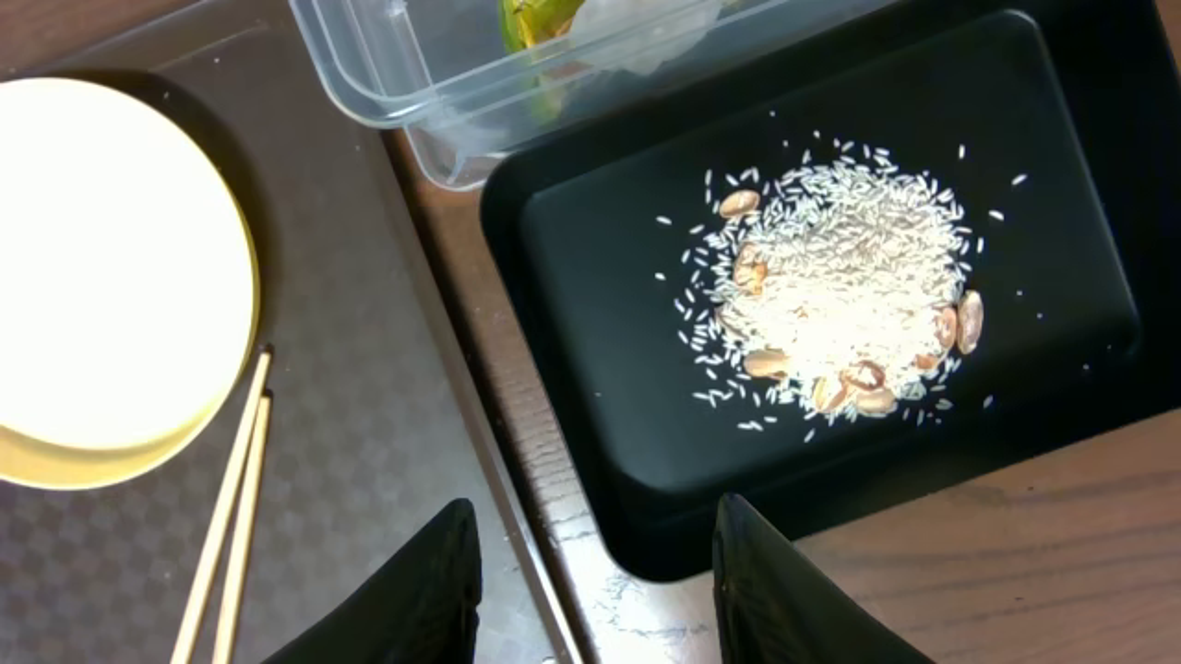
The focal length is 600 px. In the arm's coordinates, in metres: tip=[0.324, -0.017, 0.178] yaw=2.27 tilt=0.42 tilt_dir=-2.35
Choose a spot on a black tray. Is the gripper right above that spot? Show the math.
Black tray: pixel (1034, 166)
Spot straight below the gripper: (602, 398)
Offset right in the picture ≈ 0.194 m
Offset up in the picture ≈ 0.107 m
Picture right, in the arm's axes = (cos(yaw), sin(yaw)) = (cos(2.27), sin(2.27)) = (-0.644, 0.765)
Picture up, in the arm's axes = (-sin(yaw), cos(yaw)) = (-0.765, -0.644)
Move = offset right * picture right + offset up * picture up = 0.194 * (-0.644, 0.765) + 0.107 * (-0.765, -0.644) = (-0.207, 0.080) m
Target = tip + move = (0.324, -0.017) + (-0.207, 0.080) = (0.117, 0.063) m
Distance to move = sqrt((-0.207)^2 + 0.080^2) = 0.222 m
Lined up (within 0.02 m)? 0.222 >= 0.02, so no
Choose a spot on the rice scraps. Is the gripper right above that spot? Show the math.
Rice scraps: pixel (840, 277)
Spot straight below the gripper: (602, 398)
Offset right in the picture ≈ 0.107 m
Offset up in the picture ≈ 0.057 m
Picture right, in the arm's axes = (cos(yaw), sin(yaw)) = (cos(2.27), sin(2.27)) = (-0.644, 0.765)
Picture up, in the arm's axes = (-sin(yaw), cos(yaw)) = (-0.765, -0.644)
Move = offset right * picture right + offset up * picture up = 0.107 * (-0.644, 0.765) + 0.057 * (-0.765, -0.644) = (-0.113, 0.045) m
Target = tip + move = (0.324, -0.017) + (-0.113, 0.045) = (0.211, 0.028) m
Distance to move = sqrt((-0.113)^2 + 0.045^2) = 0.122 m
Lined up (within 0.02 m)? 0.122 >= 0.02, so no
